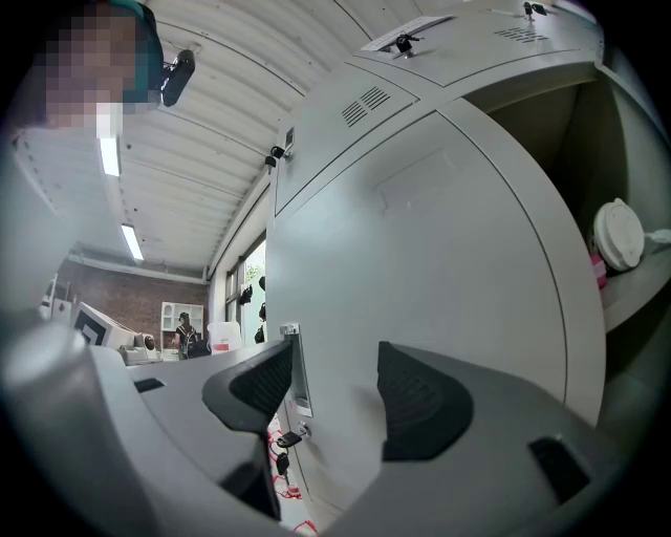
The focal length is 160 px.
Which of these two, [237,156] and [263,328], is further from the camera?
[263,328]

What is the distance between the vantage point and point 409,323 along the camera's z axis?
0.304 feet

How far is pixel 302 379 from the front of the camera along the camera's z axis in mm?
146

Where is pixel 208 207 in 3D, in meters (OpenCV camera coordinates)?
(-1.837, -0.841, 1.845)

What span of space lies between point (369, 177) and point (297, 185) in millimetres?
137

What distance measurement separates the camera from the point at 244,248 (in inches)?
99.97

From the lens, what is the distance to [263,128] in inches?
45.11

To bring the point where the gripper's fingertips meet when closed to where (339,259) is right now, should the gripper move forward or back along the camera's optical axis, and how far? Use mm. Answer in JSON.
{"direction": "forward", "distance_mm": 35}

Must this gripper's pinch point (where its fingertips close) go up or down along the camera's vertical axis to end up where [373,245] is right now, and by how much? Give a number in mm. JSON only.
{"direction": "up", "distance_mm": 68}

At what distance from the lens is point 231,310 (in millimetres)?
2851

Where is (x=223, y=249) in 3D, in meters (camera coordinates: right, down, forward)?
(-2.118, -0.310, 2.636)

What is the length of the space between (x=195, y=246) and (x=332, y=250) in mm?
3813

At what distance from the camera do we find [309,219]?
18.4 centimetres

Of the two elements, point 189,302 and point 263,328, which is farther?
point 189,302

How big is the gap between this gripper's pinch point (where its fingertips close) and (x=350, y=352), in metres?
0.027

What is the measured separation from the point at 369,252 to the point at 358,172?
8.6 centimetres

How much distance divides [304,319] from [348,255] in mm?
82

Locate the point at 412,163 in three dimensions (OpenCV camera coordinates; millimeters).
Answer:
(62, -82, 107)

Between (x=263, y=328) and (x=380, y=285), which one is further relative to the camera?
(x=263, y=328)

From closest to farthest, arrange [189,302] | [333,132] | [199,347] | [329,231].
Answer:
[329,231] → [333,132] → [199,347] → [189,302]

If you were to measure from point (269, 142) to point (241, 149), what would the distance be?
31.3 cm

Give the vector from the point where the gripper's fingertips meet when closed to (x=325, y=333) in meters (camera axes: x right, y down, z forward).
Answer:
(-0.002, 0.009, 0.031)

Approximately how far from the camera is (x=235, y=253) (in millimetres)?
2660

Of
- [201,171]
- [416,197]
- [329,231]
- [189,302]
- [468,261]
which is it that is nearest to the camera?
[468,261]

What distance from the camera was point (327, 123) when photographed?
20.9cm

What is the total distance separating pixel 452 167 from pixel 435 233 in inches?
2.05

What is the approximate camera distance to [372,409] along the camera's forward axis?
0.093 meters
